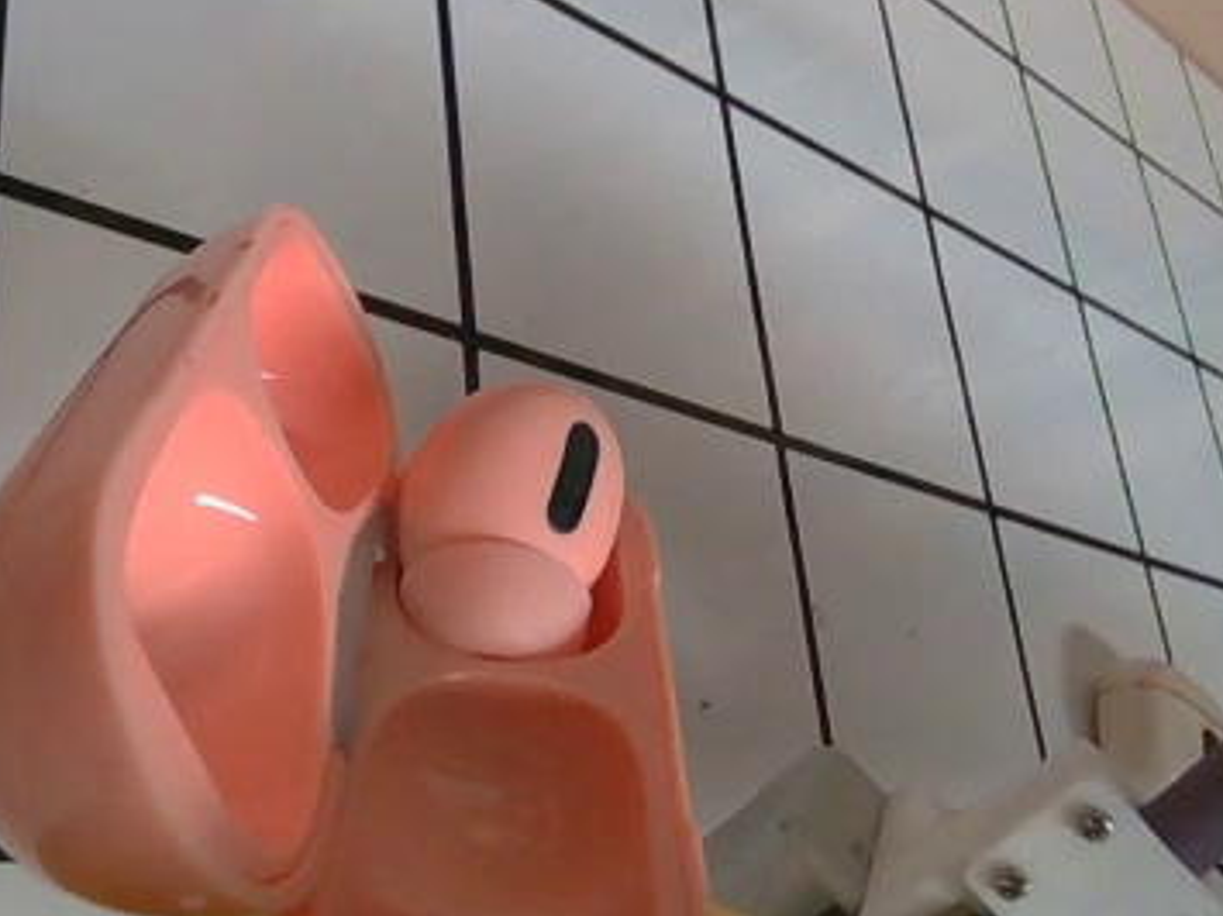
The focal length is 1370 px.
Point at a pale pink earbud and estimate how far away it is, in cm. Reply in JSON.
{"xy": [515, 487], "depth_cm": 8.7}
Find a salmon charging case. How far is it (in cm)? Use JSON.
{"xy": [470, 876], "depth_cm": 7.0}
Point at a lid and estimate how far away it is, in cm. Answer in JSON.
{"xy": [132, 625], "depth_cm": 6.0}
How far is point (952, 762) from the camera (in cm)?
33.7
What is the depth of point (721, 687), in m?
0.29
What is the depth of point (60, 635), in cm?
5.6
